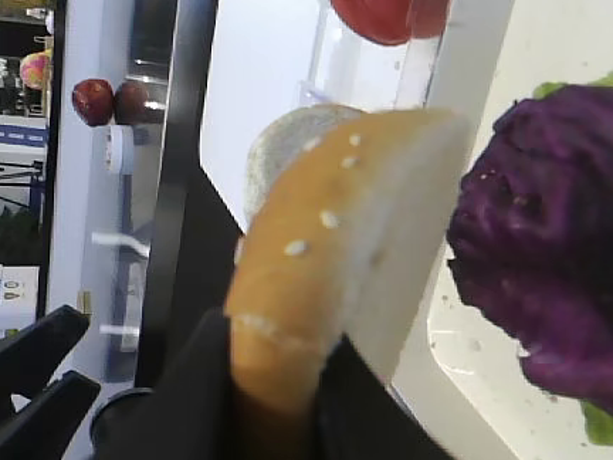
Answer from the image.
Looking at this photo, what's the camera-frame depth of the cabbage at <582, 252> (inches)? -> 7.3in.
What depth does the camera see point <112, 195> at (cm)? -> 143.9cm.
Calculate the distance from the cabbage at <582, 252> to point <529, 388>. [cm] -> 11.2cm.
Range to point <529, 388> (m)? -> 0.281m.
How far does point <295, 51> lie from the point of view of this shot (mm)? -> 516mm.
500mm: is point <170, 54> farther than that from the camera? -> Yes.
